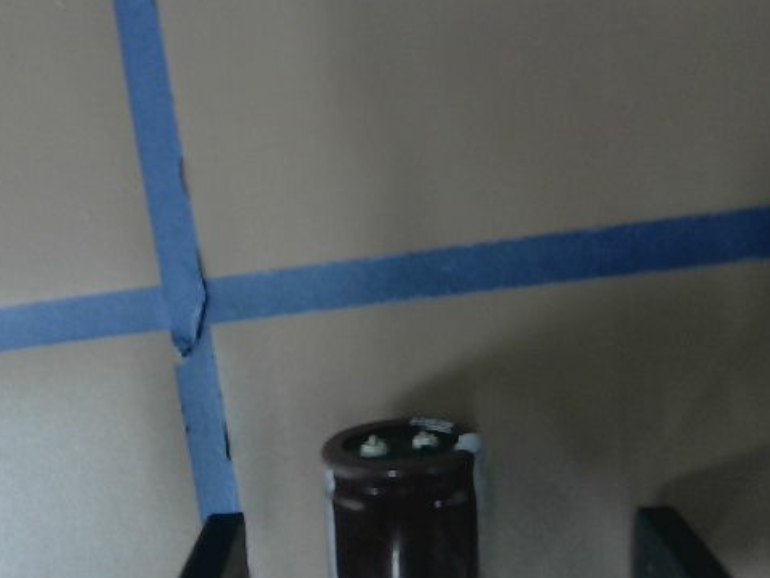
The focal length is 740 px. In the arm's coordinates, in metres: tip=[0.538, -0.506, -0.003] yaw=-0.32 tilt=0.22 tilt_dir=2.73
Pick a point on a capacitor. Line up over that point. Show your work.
Capacitor: pixel (400, 476)
Going straight down, the gripper lands at: (435, 537)
Offset right in the image ~ -0.001 m
Offset up in the image ~ 0.025 m
Image right, in the arm's axes = (cos(yaw), sin(yaw)) = (cos(-0.32), sin(-0.32)) = (0.949, -0.315)
Image up, in the arm's axes = (-sin(yaw), cos(yaw)) = (0.315, 0.949)
Move = offset right * image right + offset up * image up = -0.001 * (0.949, -0.315) + 0.025 * (0.315, 0.949) = (0.007, 0.024) m
New position = tip + move = (0.538, -0.506) + (0.007, 0.024) = (0.545, -0.482) m
Length of the move = sqrt(0.007**2 + 0.024**2) = 0.025 m
Lined up to begin with (within 0.02 m)? 0.025 >= 0.02, so no
